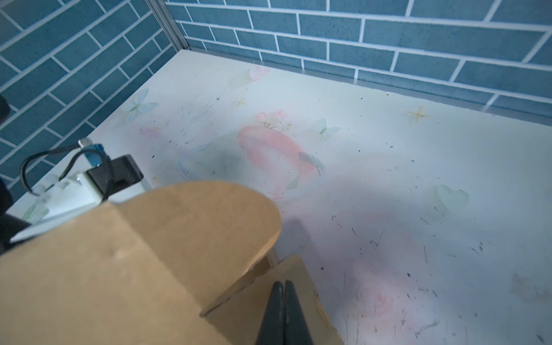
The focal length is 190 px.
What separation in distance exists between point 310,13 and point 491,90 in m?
0.316

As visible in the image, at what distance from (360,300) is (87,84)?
0.728 m

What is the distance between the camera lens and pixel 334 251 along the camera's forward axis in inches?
9.73

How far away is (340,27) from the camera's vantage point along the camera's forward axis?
13.63 inches

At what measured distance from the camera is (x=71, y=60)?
1.490 ft

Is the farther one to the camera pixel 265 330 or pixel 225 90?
pixel 225 90

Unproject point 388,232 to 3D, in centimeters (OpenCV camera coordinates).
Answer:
(13.5, 6.1, 24.5)

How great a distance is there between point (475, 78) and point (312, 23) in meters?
0.284

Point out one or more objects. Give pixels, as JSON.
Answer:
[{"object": "lid", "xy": [149, 254]}]

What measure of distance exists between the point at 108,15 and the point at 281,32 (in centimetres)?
43.9

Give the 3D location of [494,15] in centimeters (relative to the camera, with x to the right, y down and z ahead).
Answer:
(26.6, -19.3, 24.2)

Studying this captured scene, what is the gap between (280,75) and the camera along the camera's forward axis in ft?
1.420

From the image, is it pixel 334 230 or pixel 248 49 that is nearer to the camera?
pixel 334 230

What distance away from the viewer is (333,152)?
315 millimetres

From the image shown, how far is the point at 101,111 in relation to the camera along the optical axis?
532mm

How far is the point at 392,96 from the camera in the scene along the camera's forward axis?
343 mm

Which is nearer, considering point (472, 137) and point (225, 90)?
point (472, 137)

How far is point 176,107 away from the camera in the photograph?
460 mm
